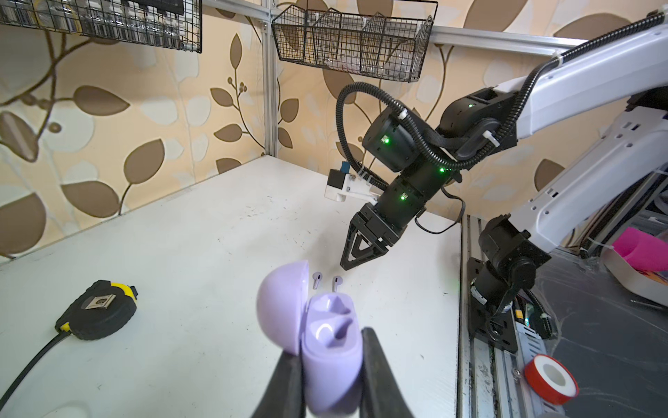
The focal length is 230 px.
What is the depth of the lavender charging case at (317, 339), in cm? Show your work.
Physical span ~ 2.2 cm
Edges: (292, 354), (356, 316)
Span in the image = sqrt((356 - 292)**2 + (354 - 316)**2) = 74 px
Distance from the camera = focal length * physical span / span in the image = 230 * 2.2 / 74 = 6.8 cm
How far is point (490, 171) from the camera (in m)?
0.640
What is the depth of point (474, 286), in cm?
44.1
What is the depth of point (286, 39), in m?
0.714
